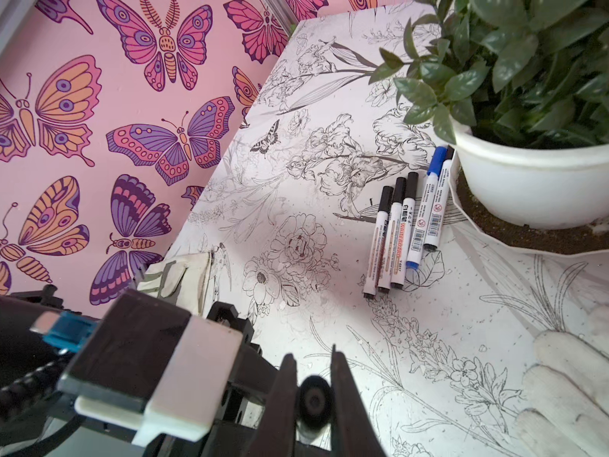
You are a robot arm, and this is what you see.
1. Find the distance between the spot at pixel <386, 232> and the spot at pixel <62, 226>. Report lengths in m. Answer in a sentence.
The distance separating the spot at pixel <386, 232> and the spot at pixel <62, 226> is roughly 0.668 meters.
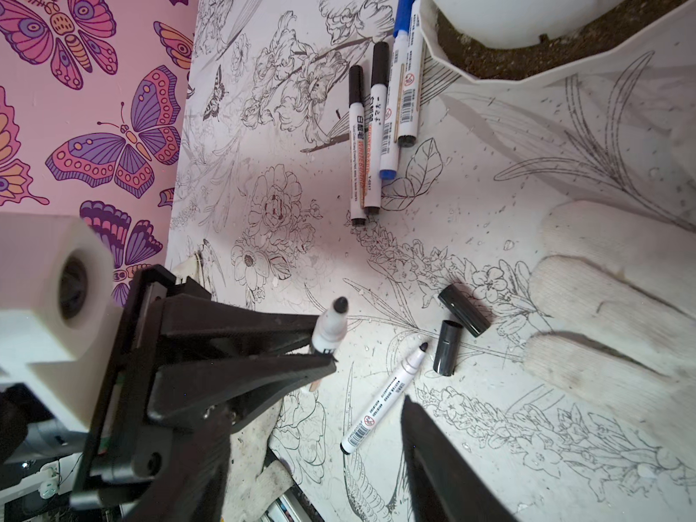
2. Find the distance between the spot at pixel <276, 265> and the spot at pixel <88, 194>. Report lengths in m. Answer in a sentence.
The distance separating the spot at pixel <276, 265> and the spot at pixel <88, 194> is roughly 0.482 meters.
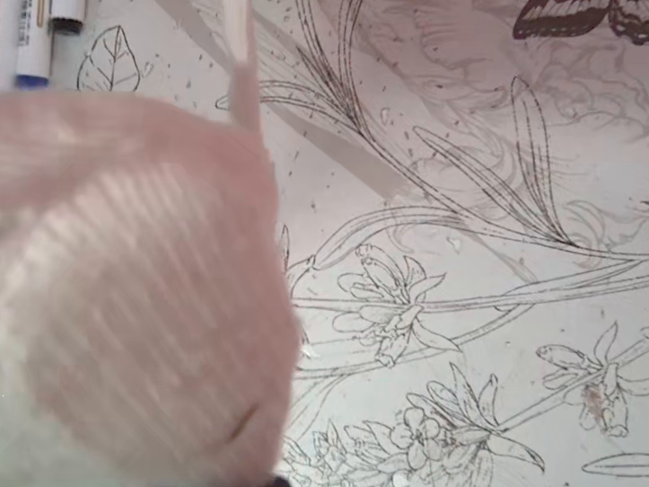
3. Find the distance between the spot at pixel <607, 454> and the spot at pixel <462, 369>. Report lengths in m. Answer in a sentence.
The distance separating the spot at pixel <607, 454> and the spot at pixel <462, 369> is roughly 0.057 meters.
